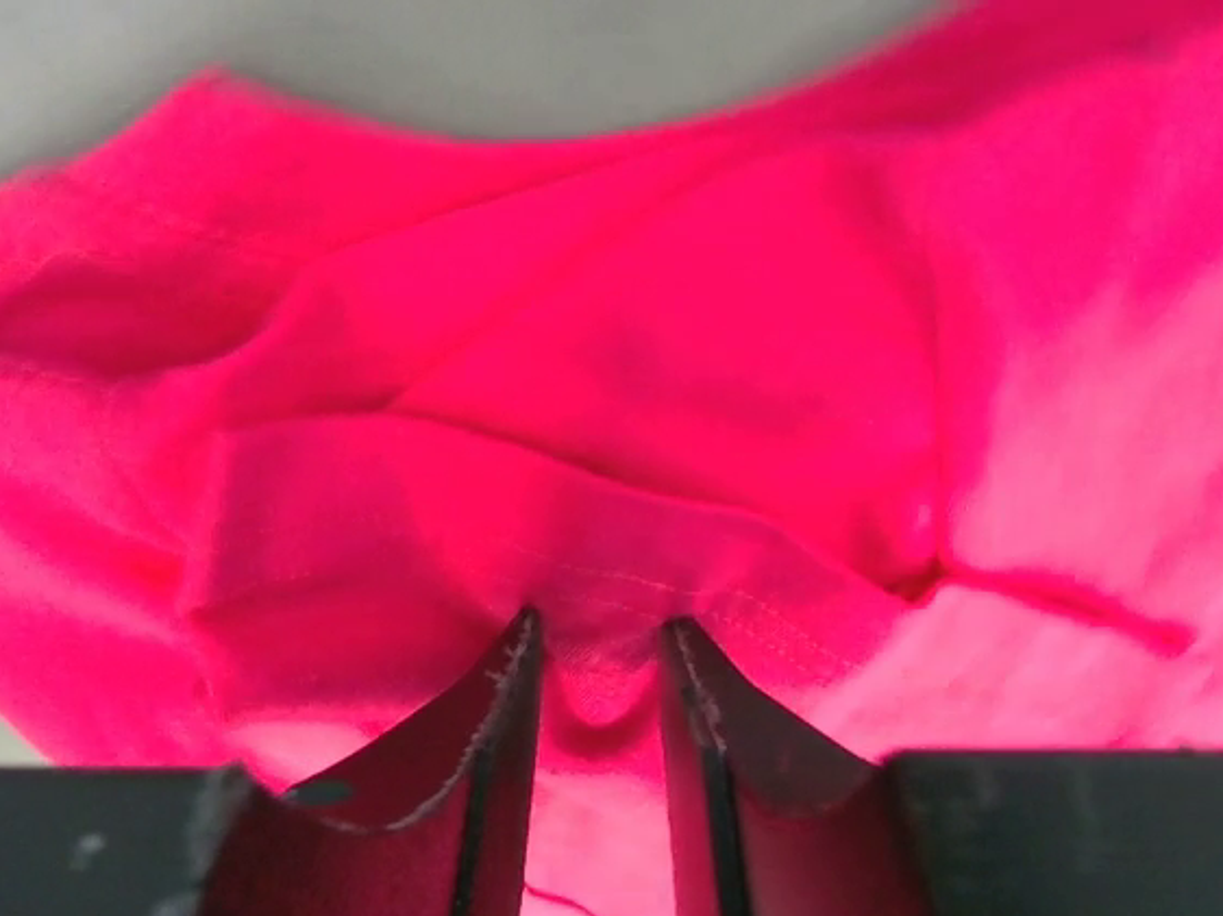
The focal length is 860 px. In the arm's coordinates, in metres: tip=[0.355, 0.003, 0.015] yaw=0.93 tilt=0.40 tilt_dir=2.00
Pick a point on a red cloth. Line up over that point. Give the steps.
Red cloth: at (899, 370)
Spot straight below the gripper: (605, 631)
Error right in the picture ≈ 0.043 m
Error up in the picture ≈ 0.047 m
Picture right, in the arm's axes = (cos(yaw), sin(yaw)) = (cos(0.93), sin(0.93)) = (0.598, 0.802)
Picture up, in the arm's axes = (-sin(yaw), cos(yaw)) = (-0.802, 0.598)
Move = error right * picture right + error up * picture up = 0.043 * (0.598, 0.802) + 0.047 * (-0.802, 0.598) = (-0.012, 0.063) m
New position = tip + move = (0.355, 0.003) + (-0.012, 0.063) = (0.343, 0.066) m
Distance to move = sqrt((-0.012)^2 + 0.063^2) = 0.064 m
Already lined up (within 0.02 m)? 0.064 >= 0.02, so no
